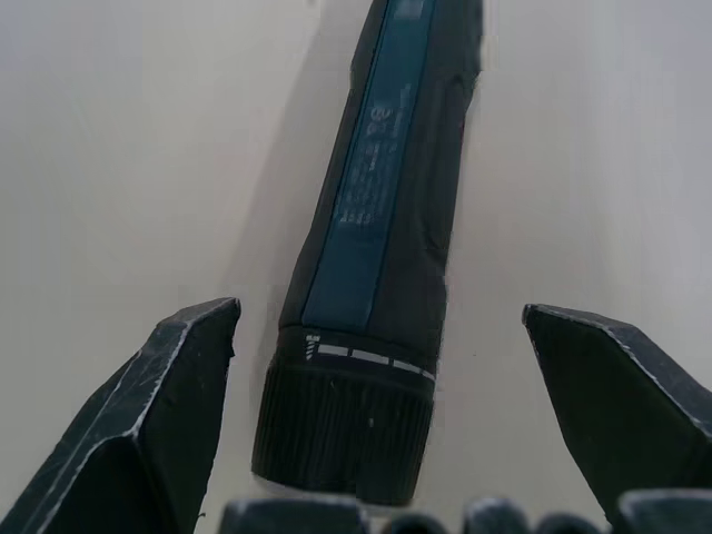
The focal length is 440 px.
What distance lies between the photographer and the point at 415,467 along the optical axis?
8.9cm

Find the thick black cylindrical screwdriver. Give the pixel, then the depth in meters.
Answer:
(374, 257), 0.095 meters

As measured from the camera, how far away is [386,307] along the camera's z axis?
91 millimetres

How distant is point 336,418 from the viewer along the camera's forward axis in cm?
8.3

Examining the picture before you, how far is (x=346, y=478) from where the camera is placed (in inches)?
3.18

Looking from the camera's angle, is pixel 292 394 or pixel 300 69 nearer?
pixel 292 394

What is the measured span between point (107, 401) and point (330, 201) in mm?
61

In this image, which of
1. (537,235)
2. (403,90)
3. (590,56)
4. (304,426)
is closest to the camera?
(304,426)

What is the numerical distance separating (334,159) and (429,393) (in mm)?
59

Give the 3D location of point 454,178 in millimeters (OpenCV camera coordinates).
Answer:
(24, -22, 113)

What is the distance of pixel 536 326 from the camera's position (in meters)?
0.099

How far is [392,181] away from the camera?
4.02 inches

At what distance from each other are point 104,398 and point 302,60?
136mm

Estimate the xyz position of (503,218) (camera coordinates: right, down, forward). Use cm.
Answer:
(4.4, -1.4, 13.6)

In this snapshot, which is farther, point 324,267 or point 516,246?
point 516,246

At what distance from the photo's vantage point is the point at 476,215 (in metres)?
0.136

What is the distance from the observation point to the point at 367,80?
115mm

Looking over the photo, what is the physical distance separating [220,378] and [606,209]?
0.413ft
